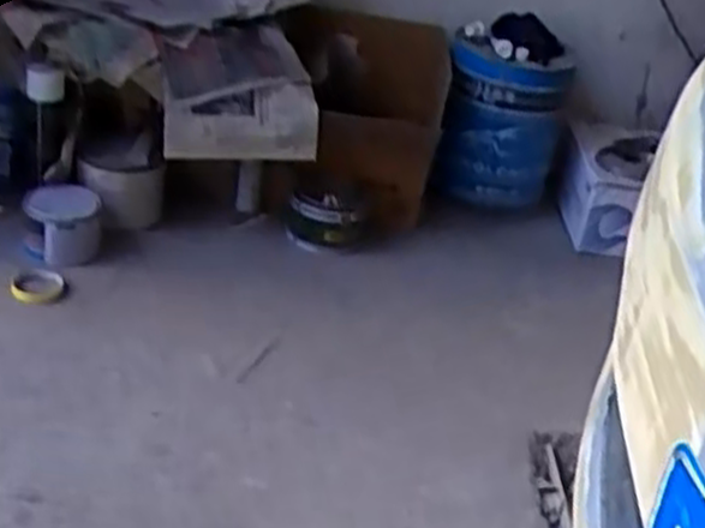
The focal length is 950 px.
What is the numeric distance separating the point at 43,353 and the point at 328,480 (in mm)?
452

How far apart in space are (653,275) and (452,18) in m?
1.45

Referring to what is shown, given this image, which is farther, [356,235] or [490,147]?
[490,147]

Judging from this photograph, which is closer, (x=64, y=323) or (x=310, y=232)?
(x=64, y=323)

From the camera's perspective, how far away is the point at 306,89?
156.5 cm

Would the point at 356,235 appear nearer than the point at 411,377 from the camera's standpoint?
No

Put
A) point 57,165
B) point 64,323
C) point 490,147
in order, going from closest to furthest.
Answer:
point 64,323
point 57,165
point 490,147

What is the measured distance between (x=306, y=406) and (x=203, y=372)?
162mm

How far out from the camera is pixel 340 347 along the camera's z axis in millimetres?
1496

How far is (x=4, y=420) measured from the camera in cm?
125.5

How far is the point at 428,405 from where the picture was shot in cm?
142.7

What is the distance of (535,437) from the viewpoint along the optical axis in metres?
1.44

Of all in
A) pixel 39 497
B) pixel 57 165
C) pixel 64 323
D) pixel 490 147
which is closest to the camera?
pixel 39 497

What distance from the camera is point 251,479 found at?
1.22 meters

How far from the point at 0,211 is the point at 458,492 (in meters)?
0.95

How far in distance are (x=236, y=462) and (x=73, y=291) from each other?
514 mm

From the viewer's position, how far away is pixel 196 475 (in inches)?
47.81

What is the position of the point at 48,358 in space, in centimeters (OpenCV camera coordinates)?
(-43.2, 13.4, 134.7)

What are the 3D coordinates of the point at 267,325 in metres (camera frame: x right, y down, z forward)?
(-0.135, 0.098, 1.503)

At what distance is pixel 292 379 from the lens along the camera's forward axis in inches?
56.59

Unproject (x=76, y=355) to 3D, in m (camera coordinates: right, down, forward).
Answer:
(-0.394, 0.131, 1.350)

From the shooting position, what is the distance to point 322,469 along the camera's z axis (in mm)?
1254

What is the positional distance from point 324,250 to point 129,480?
0.65 m
